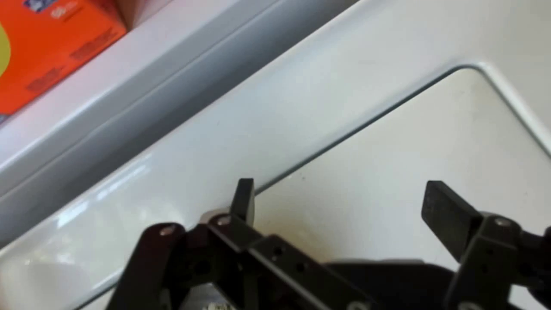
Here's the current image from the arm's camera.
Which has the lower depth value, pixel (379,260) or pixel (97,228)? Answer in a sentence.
From the camera's viewpoint, the closer of pixel (379,260) and pixel (97,228) is pixel (379,260).
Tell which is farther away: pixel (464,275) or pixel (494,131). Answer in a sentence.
Between pixel (464,275) and pixel (494,131), the more distant from the lens is pixel (494,131).
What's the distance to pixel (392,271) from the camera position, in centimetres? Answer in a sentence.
The z-distance from the camera to pixel (392,271) is 9.2 centimetres.
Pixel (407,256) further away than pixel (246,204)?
yes
